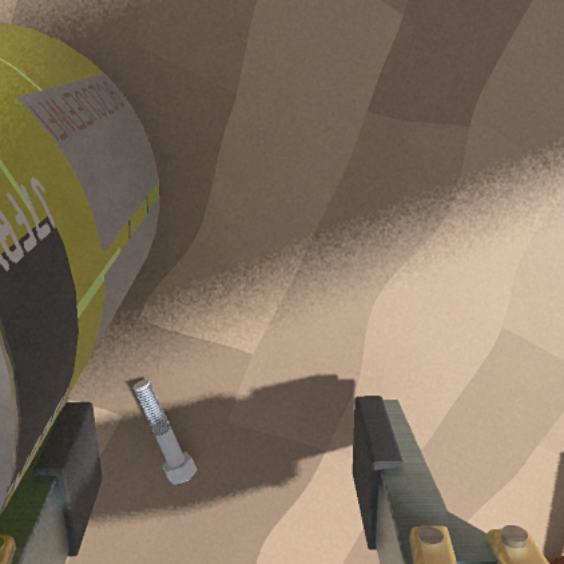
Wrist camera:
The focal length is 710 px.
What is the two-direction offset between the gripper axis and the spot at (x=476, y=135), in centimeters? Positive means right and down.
+6.0, -7.4

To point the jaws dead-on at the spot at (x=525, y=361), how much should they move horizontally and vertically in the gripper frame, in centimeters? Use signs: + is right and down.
+8.0, -1.5

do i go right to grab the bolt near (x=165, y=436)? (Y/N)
N

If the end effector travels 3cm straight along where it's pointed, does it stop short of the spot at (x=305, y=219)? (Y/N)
N

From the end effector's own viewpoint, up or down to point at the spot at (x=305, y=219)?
up

